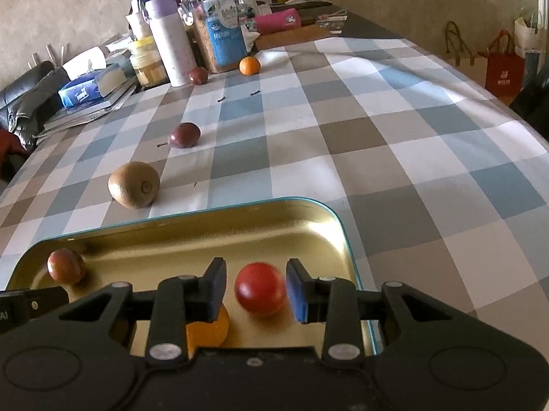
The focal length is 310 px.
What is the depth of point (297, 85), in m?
0.461
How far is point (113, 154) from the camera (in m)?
0.437
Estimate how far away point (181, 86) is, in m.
0.591
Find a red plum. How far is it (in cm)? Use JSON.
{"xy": [65, 266], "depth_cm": 22.8}
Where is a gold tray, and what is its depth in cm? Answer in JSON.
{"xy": [344, 247], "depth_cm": 20.2}
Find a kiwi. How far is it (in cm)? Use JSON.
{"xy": [133, 185], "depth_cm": 28.6}
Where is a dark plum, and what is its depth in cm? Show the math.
Pixel: (184, 135)
Edge pixels: (171, 132), (199, 138)
Size in the image = sqrt((199 - 171)^2 + (138 - 132)^2) = 29 px
True size ≈ 3.7 cm
Distance = focal length * true size / size in the image = 310 * 3.7 / 29 = 39.6 cm
